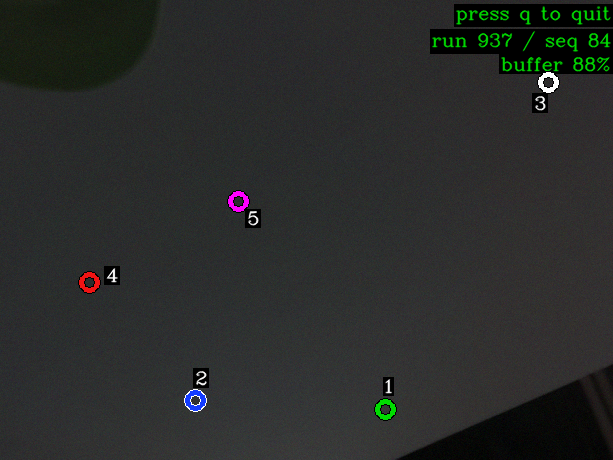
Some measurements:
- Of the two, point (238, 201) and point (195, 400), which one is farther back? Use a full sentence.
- From the camera's viewpoint, the farther of point (238, 201) and point (195, 400) is point (195, 400).
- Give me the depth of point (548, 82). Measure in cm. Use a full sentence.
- In this image, the depth of point (548, 82) is roughly 40.0 cm.
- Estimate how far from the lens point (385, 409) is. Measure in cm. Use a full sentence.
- Seen from the camera, point (385, 409) lies at a depth of 69.1 cm.
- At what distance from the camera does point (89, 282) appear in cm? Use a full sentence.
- From the lens, point (89, 282) is about 48.1 cm away.
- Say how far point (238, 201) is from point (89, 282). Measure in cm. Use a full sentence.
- The real-world distance between point (238, 201) and point (89, 282) is approximately 14.5 cm.
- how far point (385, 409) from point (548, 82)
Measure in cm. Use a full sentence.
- Between point (385, 409) and point (548, 82), the distance is 43.4 cm.
